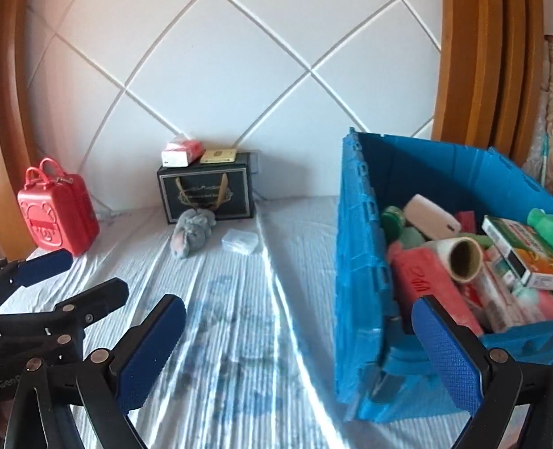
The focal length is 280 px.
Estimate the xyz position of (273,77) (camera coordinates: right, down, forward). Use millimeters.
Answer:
(-15, -436, 738)

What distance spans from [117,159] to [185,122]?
288 millimetres

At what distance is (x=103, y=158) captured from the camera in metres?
0.82

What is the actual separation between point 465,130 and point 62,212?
126.8 cm

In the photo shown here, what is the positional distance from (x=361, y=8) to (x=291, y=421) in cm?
102.7

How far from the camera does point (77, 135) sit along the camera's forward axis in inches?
29.83

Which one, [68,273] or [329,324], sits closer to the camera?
[329,324]

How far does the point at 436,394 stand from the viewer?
229 mm

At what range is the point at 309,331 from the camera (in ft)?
1.64

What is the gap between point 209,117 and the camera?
2.583 feet

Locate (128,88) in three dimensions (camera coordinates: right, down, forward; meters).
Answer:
(-0.480, -0.422, 0.705)

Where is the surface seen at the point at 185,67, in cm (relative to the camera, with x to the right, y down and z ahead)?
(-28.3, -46.5, 69.5)

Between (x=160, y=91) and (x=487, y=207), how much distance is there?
38.34 inches

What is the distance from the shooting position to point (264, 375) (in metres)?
0.42

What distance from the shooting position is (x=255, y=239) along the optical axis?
0.71m

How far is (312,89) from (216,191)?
42.3cm

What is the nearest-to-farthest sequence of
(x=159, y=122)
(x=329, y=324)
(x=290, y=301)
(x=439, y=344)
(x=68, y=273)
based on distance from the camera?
(x=439, y=344), (x=329, y=324), (x=290, y=301), (x=68, y=273), (x=159, y=122)

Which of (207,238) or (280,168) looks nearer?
(207,238)

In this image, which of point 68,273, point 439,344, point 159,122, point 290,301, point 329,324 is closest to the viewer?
point 439,344

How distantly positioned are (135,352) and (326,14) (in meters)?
0.88

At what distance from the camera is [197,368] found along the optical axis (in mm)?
434

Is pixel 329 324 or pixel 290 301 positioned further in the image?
pixel 290 301

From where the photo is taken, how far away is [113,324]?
500 millimetres
